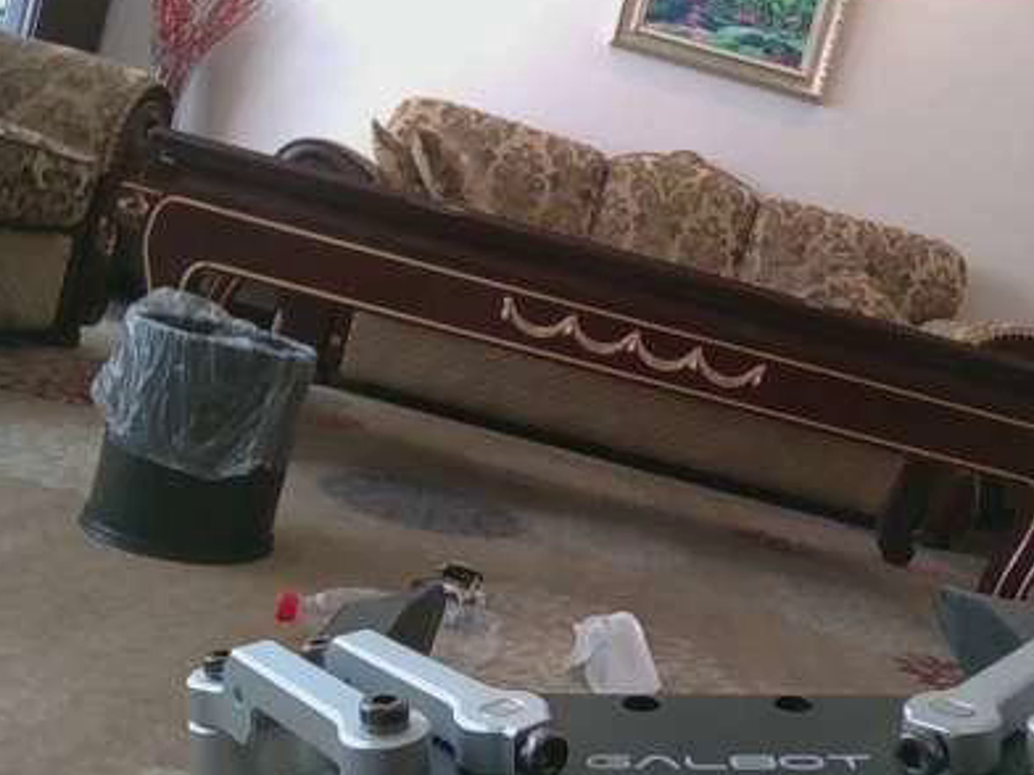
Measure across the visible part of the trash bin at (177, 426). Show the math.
Physical span ≈ 21.7 cm
Edges: (98, 407), (288, 453)
Apparent span = √((288 - 98)² + (453 - 407)²) = 195 px
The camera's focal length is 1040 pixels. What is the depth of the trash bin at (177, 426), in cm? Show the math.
Depth = focal length × physical span / apparent span = 1040 × 21.7 / 195 = 115.7 cm
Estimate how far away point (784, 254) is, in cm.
344.1
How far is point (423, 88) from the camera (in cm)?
372.3
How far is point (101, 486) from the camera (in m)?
1.18
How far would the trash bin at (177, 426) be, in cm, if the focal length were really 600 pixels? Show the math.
Depth = focal length × physical span / apparent span = 600 × 21.7 / 195 = 66.8 cm
